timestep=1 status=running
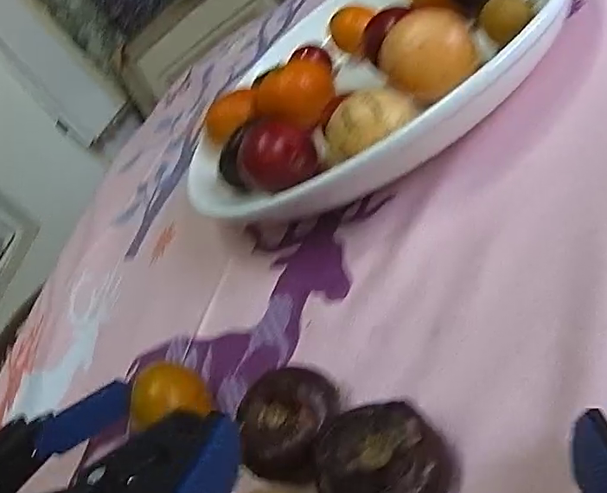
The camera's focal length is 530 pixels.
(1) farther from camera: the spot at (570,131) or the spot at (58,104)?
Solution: My answer is the spot at (58,104).
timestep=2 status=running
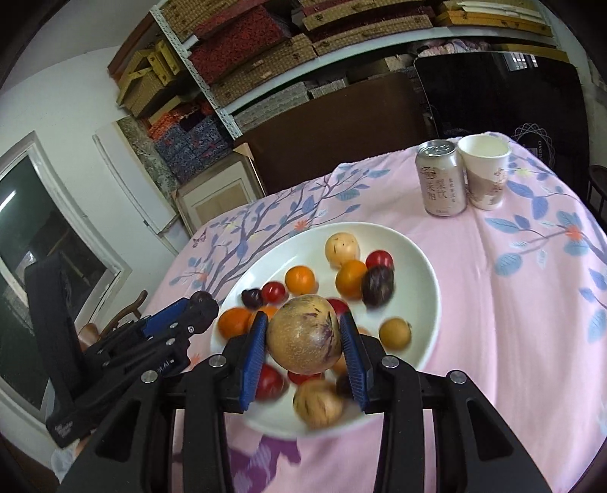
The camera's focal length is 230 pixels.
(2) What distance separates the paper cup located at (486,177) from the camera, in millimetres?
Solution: Looks like 202 millimeters.
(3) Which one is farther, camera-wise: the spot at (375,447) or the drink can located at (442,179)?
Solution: My answer is the drink can located at (442,179).
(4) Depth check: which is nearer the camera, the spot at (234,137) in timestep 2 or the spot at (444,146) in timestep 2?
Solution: The spot at (444,146) in timestep 2, I think.
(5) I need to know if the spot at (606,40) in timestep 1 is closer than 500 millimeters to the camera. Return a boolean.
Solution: True
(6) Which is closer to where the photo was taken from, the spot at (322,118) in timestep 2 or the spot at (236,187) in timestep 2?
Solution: It's the spot at (322,118) in timestep 2.
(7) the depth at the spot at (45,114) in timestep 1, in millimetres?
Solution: 1405 millimeters, roughly.
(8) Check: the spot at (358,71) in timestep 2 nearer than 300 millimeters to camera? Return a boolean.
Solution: False
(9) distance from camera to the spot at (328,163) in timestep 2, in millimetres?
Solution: About 1027 millimeters from the camera.
